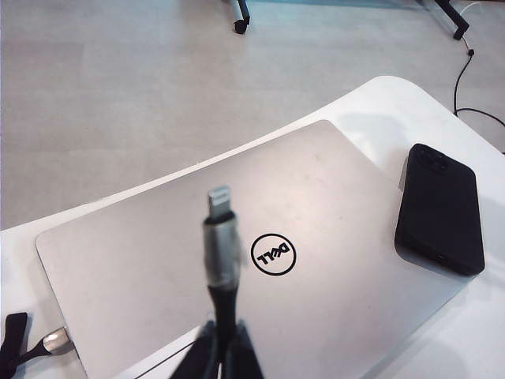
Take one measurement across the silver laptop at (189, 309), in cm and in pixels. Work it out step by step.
True span ~ 28.5 cm
Endpoints: (79, 354), (395, 226)
Span in pixels = sqrt((395 - 79)**2 + (354 - 226)**2) = 341 px
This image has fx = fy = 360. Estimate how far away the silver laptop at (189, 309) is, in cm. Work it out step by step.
Depth = focal length * true span / span in pixels = 360 * 28.5 / 341 = 30.1 cm
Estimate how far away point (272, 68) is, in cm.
163.5
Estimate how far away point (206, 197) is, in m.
0.335
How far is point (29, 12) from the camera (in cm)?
162.2
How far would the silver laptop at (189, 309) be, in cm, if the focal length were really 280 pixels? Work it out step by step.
Depth = focal length * true span / span in pixels = 280 * 28.5 / 341 = 23.4 cm
